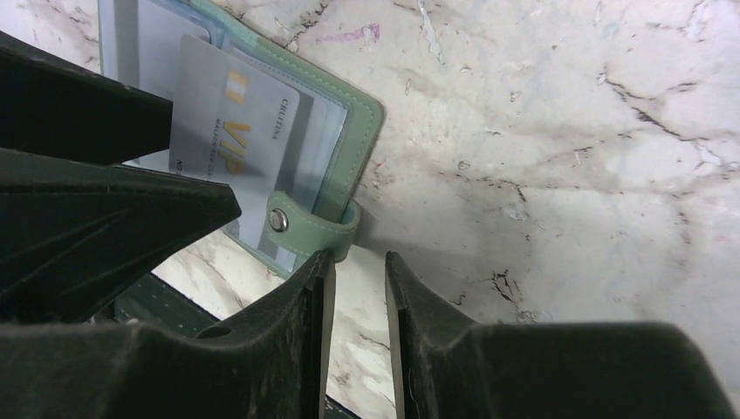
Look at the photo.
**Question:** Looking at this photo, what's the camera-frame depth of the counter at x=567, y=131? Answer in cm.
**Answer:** Somewhere near 11 cm.

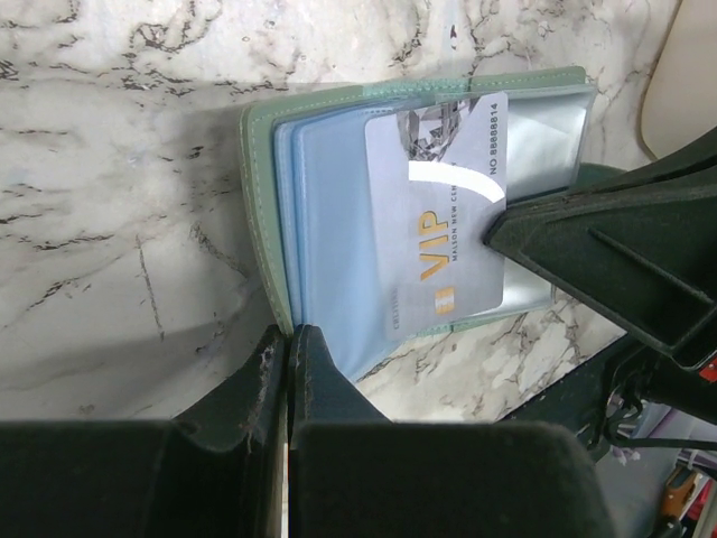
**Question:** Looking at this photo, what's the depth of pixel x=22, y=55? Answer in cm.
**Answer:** Somewhere near 10 cm.

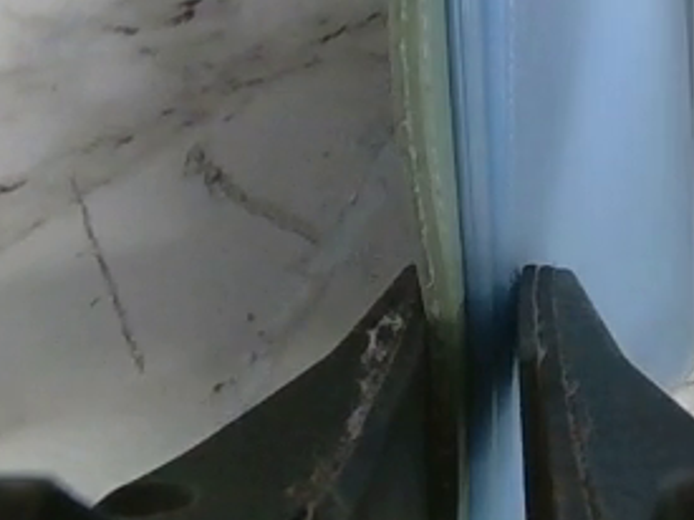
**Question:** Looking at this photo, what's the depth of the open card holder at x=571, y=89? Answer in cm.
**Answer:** Somewhere near 14 cm.

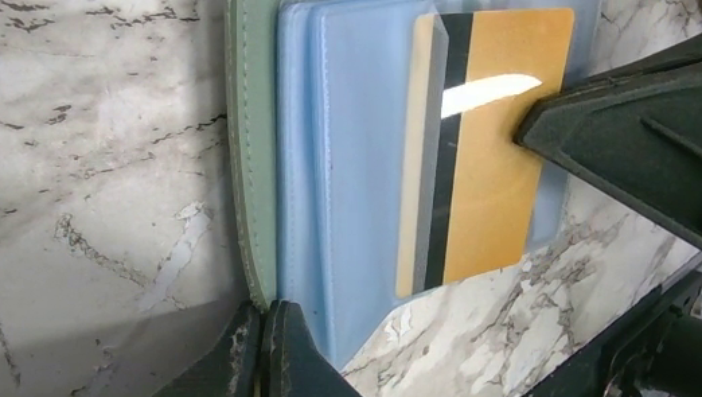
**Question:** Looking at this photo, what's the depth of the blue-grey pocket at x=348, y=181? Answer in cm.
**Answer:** Somewhere near 14 cm.

